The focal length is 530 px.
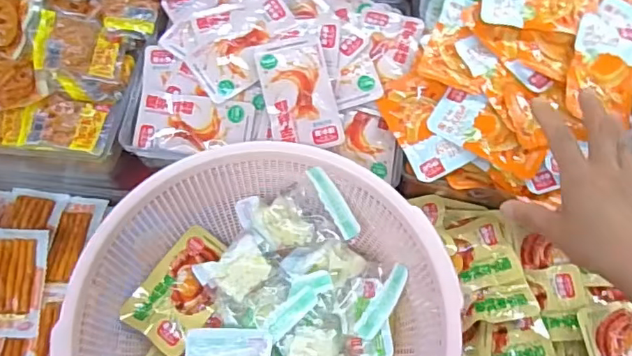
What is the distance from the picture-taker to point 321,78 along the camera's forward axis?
0.58 meters

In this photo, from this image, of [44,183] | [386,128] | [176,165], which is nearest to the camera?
[176,165]

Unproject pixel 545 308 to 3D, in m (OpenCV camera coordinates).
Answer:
(0.230, 0.131, 0.541)

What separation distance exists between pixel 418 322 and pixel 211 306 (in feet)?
0.64

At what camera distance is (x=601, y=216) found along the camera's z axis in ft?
1.29

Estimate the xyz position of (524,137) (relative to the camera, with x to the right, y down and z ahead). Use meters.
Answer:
(0.206, -0.040, 0.539)

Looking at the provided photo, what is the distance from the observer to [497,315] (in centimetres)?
52.8

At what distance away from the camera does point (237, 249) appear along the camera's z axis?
52.4 centimetres

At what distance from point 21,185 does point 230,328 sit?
1.181 ft

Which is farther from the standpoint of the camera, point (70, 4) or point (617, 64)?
point (70, 4)

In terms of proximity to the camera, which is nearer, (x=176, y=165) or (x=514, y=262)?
(x=176, y=165)

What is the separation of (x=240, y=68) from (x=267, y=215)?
17.6cm

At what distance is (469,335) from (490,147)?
19.0cm

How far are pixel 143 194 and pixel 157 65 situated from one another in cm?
20.2

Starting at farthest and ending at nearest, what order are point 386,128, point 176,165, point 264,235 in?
point 386,128
point 264,235
point 176,165

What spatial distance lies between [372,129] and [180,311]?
27.4 centimetres

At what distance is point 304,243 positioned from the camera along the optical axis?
0.53 meters

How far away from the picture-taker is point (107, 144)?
22.23 inches

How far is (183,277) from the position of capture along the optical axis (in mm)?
518

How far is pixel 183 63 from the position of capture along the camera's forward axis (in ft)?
1.97

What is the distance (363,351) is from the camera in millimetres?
487

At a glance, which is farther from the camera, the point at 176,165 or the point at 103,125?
the point at 103,125

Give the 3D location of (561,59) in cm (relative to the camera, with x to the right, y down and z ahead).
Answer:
(25.0, -12.0, 55.8)
